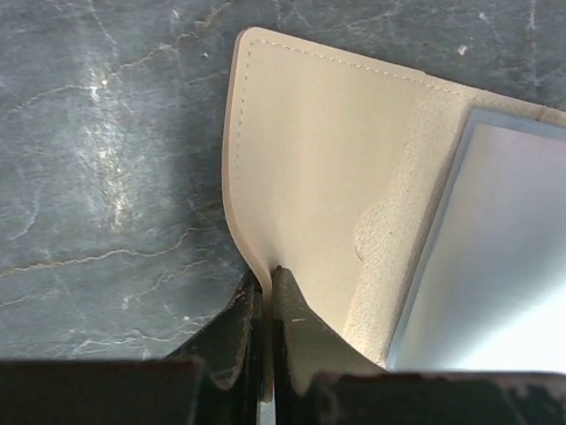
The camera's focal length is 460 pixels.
Checking: how far is point (169, 55) from my camera right now in cm? Use a full sentence. Seen from the camera, point (169, 55) lies at a depth of 12.9 cm.
Is point (546, 357) less than 7 cm from the camera? No
How far off is point (225, 115) from whoever took this picture in cm? Use a full sentence. The distance between the camera and point (225, 115) comes out to 13.6 cm.
need distance point (85, 155) to point (148, 265)
Measure in cm. Use a full sentence. Going straight from point (85, 155) to point (148, 265) covers 3.9 cm.
Please compute the straight-line distance between point (169, 55) and point (351, 106). Measure in cm. Use a full sentence. The distance of point (169, 55) from point (351, 106) is about 5.5 cm.
What distance separates point (85, 155) from the camera in cm? Use a full sentence. In this image, the depth of point (85, 155) is roughly 13.3 cm.
What's the depth to point (148, 265) in cm? Use a full sentence. The depth at point (148, 265) is 14.6 cm.
